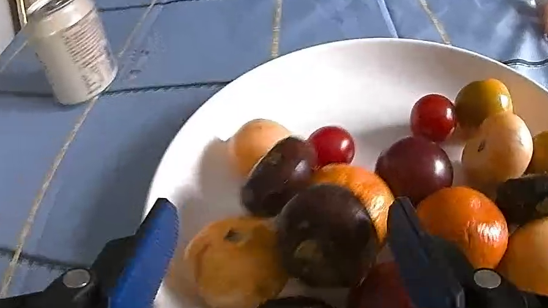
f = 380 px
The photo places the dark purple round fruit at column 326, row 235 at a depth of 12.6 cm.
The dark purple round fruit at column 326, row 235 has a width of 3.7 cm.
